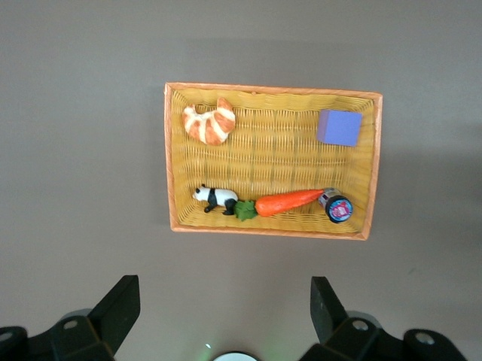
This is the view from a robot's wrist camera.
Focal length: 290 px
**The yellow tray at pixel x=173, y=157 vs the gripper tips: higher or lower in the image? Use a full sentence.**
In the image, the yellow tray at pixel x=173, y=157 appears higher than the gripper tips.

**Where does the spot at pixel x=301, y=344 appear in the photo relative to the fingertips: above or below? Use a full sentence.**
The spot at pixel x=301, y=344 appears below the fingertips in the photo.

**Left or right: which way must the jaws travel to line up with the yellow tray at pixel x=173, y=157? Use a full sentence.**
To center on the yellow tray at pixel x=173, y=157, the arm must translate left.

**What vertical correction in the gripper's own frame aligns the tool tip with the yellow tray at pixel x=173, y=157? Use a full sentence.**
The gripper's vertical error to the yellow tray at pixel x=173, y=157, expressed in its own frame, is 7.7 cm up.

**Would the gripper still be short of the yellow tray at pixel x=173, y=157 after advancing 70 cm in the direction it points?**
No.

